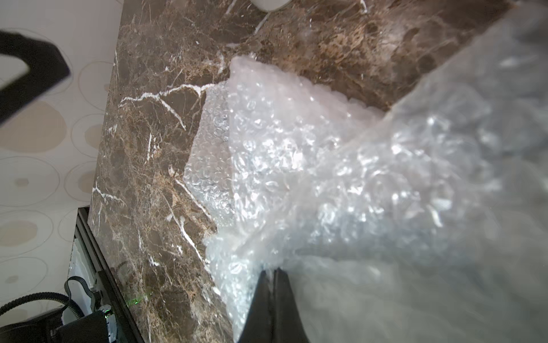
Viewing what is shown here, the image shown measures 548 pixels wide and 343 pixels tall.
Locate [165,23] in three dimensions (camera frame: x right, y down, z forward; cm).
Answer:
(-15.4, -19.7, 27.5)

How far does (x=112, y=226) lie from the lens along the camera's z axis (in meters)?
0.356

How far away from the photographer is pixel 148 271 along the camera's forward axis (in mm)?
274

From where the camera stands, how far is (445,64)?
0.337 ft

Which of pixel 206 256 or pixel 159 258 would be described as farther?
pixel 159 258

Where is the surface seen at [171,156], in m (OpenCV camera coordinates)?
(-0.132, -0.017, 0.250)

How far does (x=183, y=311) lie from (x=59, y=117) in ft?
1.542

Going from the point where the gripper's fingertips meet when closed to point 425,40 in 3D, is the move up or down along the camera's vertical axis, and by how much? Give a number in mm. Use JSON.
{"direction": "up", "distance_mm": 119}

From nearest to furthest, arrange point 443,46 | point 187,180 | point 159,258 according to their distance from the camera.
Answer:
1. point 443,46
2. point 187,180
3. point 159,258

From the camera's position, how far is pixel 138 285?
290mm

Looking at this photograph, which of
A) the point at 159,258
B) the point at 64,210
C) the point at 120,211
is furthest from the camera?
the point at 64,210

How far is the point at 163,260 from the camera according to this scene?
0.251 meters

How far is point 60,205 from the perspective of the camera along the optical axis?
0.453 m

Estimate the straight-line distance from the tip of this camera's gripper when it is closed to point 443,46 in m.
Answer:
0.146

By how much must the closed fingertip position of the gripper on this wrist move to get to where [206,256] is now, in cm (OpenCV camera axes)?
(-7.0, 3.3, 10.4)

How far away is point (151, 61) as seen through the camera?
0.294 metres

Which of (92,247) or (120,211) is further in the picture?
(92,247)

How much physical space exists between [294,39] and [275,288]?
0.539ft

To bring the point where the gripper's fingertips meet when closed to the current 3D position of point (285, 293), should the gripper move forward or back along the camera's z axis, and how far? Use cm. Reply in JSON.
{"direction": "back", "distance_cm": 2.0}

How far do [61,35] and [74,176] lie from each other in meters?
0.276

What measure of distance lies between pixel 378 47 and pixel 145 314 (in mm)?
395

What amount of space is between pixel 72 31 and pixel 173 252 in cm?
46.9

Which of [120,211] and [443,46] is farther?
[120,211]

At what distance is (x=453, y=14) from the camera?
102 millimetres

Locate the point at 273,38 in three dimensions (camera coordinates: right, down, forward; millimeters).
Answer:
(1, -108, 167)

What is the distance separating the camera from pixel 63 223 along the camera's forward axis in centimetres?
46.7

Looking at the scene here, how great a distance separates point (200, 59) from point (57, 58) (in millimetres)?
138
